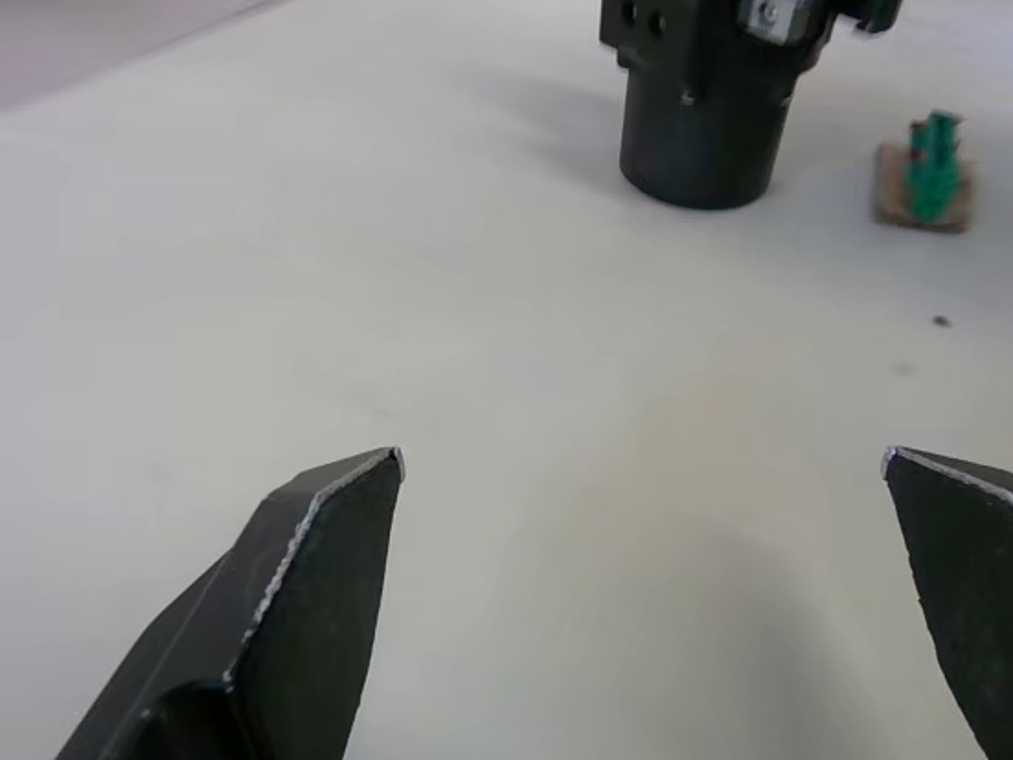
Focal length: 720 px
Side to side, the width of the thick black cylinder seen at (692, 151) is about 4.6 cm.
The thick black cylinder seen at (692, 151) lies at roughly 20.8 cm from the camera.
